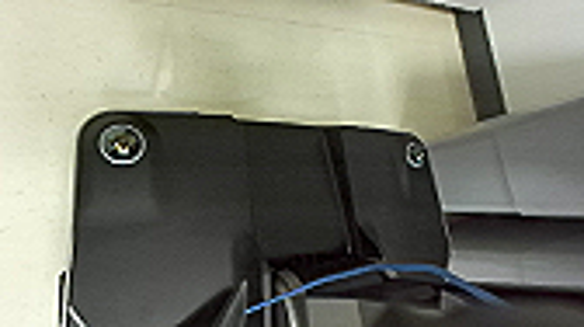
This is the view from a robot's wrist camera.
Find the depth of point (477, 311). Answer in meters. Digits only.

0.103

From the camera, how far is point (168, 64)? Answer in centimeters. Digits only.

74.5

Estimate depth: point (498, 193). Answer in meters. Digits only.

0.742

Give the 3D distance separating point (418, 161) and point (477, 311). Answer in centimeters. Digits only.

58.5

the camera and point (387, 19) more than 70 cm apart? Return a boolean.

true

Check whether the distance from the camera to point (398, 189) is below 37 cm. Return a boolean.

false

